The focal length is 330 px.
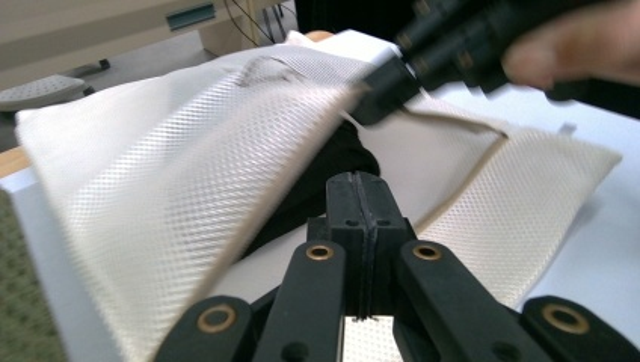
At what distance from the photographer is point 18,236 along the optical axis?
0.871ft

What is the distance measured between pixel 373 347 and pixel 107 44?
1483 mm

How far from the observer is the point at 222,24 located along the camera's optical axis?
66.67 inches

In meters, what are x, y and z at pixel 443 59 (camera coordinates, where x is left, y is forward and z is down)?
(-0.059, 0.158, -0.059)

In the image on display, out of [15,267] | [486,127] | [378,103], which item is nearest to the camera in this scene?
[378,103]

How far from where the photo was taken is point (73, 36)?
116.5 cm

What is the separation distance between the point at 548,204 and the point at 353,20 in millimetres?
1394

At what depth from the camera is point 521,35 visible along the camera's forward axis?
14.0cm

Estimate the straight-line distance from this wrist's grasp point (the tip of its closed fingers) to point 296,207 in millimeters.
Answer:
156

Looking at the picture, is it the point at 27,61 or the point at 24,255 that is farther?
the point at 27,61

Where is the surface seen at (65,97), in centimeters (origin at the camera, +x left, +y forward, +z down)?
(122.8, 156.6, -40.5)

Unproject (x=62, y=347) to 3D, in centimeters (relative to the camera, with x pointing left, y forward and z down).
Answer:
(16.7, 21.0, 10.8)

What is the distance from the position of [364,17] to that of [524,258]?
139.2cm

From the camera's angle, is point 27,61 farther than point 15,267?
Yes

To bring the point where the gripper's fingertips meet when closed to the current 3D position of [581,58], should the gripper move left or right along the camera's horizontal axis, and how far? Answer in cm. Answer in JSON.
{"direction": "right", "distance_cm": 9.6}

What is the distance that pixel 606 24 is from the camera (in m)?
0.122

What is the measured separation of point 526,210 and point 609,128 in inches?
7.31

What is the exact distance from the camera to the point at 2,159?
1.268 ft

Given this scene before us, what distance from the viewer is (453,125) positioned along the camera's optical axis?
0.354 m

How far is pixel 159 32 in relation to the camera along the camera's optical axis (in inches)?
52.85

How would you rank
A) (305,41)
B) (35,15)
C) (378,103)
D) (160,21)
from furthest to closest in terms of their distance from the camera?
(160,21) → (35,15) → (305,41) → (378,103)

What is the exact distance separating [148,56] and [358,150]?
2110mm

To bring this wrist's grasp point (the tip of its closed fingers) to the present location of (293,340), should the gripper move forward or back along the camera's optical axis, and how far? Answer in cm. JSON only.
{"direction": "back", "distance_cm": 6.7}

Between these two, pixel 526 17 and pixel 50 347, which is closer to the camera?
pixel 526 17

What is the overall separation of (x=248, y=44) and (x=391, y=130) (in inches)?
59.30

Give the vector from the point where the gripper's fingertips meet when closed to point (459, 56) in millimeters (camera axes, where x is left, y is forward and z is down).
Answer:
(-56, 40, -66)

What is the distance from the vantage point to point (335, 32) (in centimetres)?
148.9
